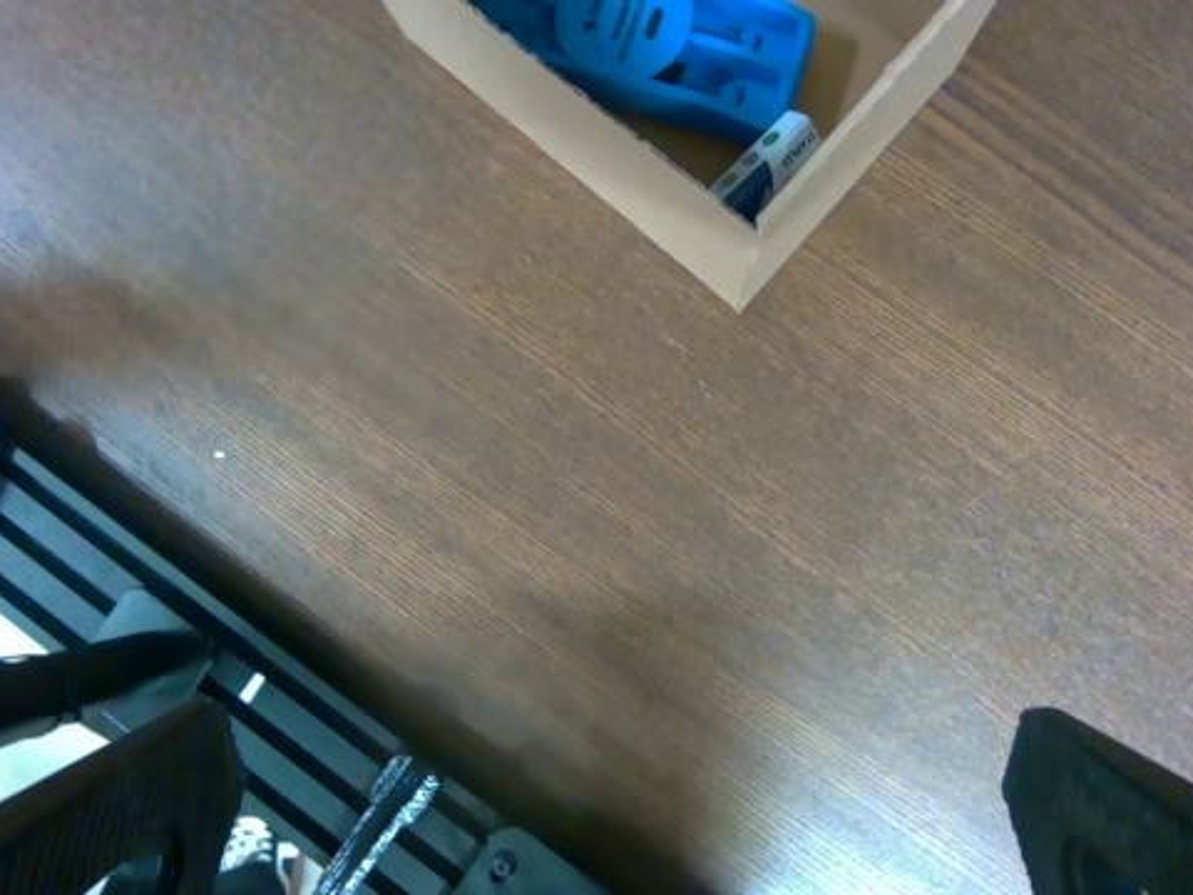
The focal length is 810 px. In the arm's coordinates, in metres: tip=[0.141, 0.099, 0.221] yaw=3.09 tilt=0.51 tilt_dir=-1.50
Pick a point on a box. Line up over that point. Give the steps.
Box: at (659, 177)
Where the gripper would land: (667, 573)
Gap right in the picture ~ -0.002 m
Gap up in the picture ~ 0.133 m
Picture right, in the arm's axes = (cos(yaw), sin(yaw)) = (cos(3.09), sin(3.09)) = (-0.999, 0.052)
Picture up, in the arm's axes = (-sin(yaw), cos(yaw)) = (-0.052, -0.999)
Move = gap right * picture right + gap up * picture up = -0.002 * (-0.999, 0.052) + 0.133 * (-0.052, -0.999) = (-0.005, -0.133) m
New position = tip + move = (0.141, 0.099) + (-0.005, -0.133) = (0.136, -0.034) m
Distance to move = sqrt((-0.005)**2 + (-0.133)**2) = 0.133 m
Lined up to begin with (within 0.02 m)? 0.133 >= 0.02, so no
